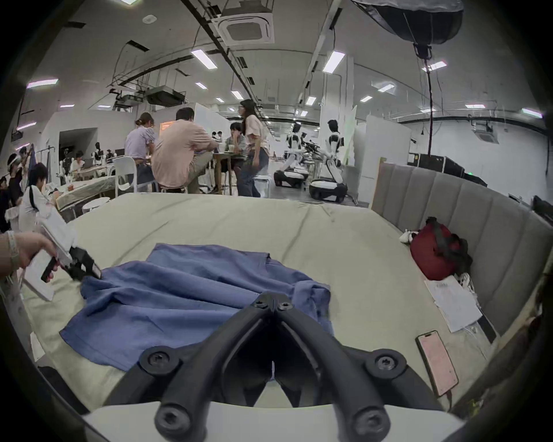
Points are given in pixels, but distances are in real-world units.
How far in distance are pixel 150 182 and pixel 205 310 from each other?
6.248 feet

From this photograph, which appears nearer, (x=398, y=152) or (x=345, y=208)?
(x=345, y=208)

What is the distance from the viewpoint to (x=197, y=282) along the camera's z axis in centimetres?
30.4

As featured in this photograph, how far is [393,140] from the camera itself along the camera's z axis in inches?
90.92

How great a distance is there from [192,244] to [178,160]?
1.157m

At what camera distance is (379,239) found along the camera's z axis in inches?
24.10

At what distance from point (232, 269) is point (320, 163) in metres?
3.583

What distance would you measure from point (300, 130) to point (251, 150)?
2.225 m

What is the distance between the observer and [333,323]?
271 millimetres

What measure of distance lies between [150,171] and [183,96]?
20.835 ft

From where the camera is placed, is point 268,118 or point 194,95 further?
point 268,118

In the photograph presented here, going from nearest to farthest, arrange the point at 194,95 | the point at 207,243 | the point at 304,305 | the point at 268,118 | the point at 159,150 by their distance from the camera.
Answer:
1. the point at 304,305
2. the point at 207,243
3. the point at 159,150
4. the point at 194,95
5. the point at 268,118

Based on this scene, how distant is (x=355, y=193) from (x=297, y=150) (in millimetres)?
1541

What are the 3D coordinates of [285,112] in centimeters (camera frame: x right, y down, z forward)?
(44.9, -540.6, 703.4)

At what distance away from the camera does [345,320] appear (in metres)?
0.274

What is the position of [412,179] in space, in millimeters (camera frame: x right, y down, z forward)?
(686, -210, 626)

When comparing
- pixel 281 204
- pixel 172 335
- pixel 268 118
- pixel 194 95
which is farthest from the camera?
pixel 268 118

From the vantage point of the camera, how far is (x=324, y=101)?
180.72 inches

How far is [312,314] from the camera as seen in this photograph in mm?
274

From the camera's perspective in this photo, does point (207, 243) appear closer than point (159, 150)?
Yes

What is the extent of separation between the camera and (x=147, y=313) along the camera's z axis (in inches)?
8.71

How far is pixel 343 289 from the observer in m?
0.359

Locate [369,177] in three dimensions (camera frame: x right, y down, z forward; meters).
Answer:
(1.751, -0.818, 2.713)
